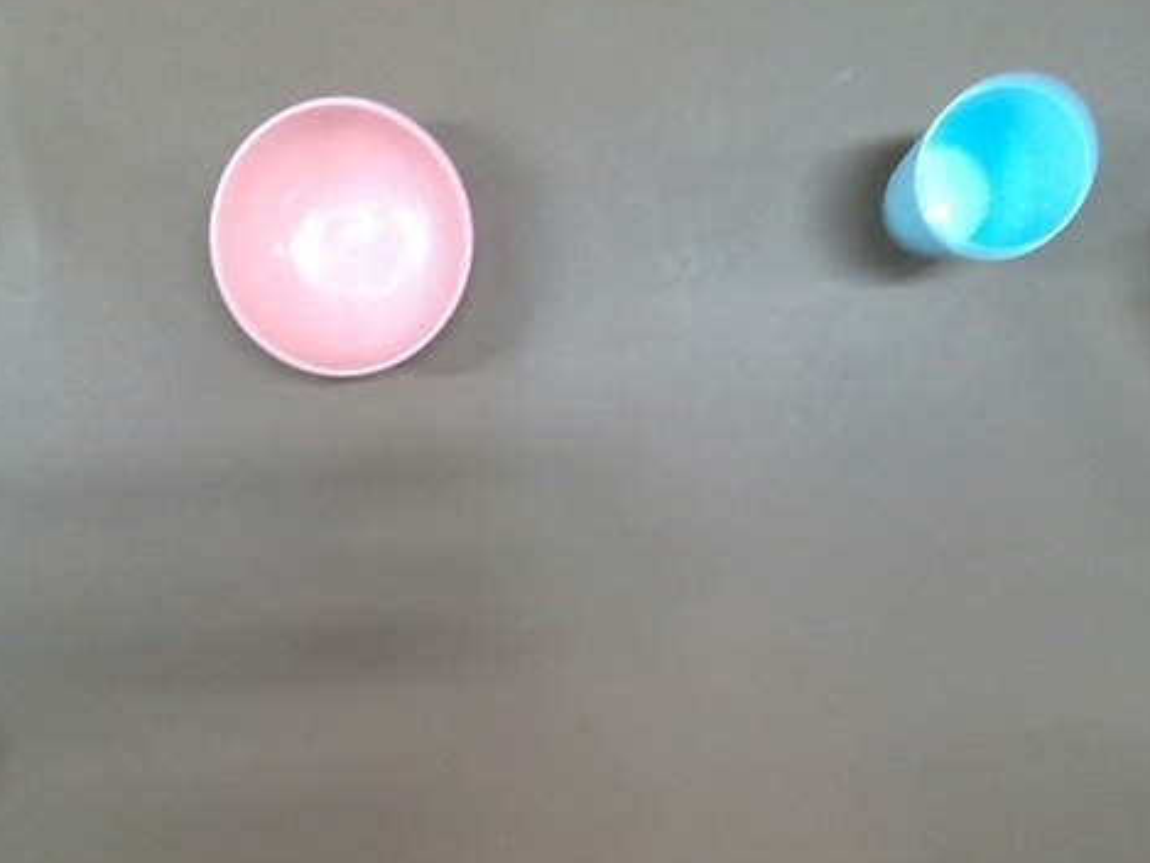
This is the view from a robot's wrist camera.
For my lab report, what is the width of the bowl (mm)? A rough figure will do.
About 134 mm.
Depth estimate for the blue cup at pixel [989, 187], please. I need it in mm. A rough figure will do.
About 490 mm.
